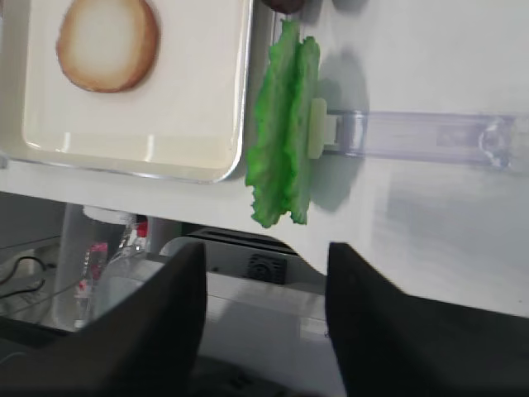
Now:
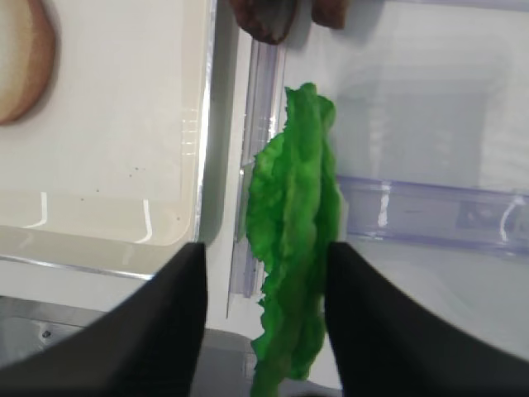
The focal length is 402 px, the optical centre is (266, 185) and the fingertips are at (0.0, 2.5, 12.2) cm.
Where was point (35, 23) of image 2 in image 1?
[146, 20]
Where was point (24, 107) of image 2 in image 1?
[137, 76]
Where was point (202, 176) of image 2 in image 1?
[243, 117]
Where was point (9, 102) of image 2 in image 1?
[128, 71]
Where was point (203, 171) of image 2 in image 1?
[244, 113]
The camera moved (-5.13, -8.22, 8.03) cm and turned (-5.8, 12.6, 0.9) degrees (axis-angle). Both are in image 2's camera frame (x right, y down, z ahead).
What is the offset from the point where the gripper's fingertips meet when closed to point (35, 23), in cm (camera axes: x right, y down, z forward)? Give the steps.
Match in image 1: (146, 20)
Lens distortion: small
Corrected for the turn = (146, 20) rotated by (5.8, -12.6, -0.9) degrees = (28, -47)
Parallax in y = -47 - 23 = -70 px
Pixels from centre = -47 - 185 = -232 px
Depth = (focal length × move down - pixels from centre × move ahead) / parallax = (402 × (-8.22) - (-232) × 8.03) / (-70) = (-3304.44 - (-1862.96)) / (-70) = -1441.48 / (-70) = 20.6 cm
Right of the camera ≈ -11.7 cm
Down from the camera ≈ -8.2 cm
From the fingertips = (right, down, depth) - fingertips = (-11.7, -8.2, 20.6) - (0.0, 2.5, 12.2) = (-11.7, -10.7, 8.4) cm
Between the fingers? no
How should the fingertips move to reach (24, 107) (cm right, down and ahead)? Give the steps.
Match in image 1: (137, 76)
Lens distortion: small
Corrected for the turn = (137, 76) rotated by (5.8, -12.6, -0.9) degrees = (21, 19)
Parallax in y = 19 - 107 = -88 px
Pixels from centre = 19 - 185 = -166 px
Depth = (focal length × move down - pixels from centre × move ahead) / parallax = (402 × (-8.22) - (-166) × 8.03) / (-88) = (-3304.44 - (-1332.98)) / (-88) = -1971.46 / (-88) = 22.4 cm
Right of the camera ≈ -13.3 cm
Down from the camera ≈ -4.3 cm
From the fingertips = (right, down, depth) - fingertips = (-13.3, -4.3, 22.4) - (0.0, 2.5, 12.2) = (-13.3, -6.8, 10.2) cm
Between the fingers? no
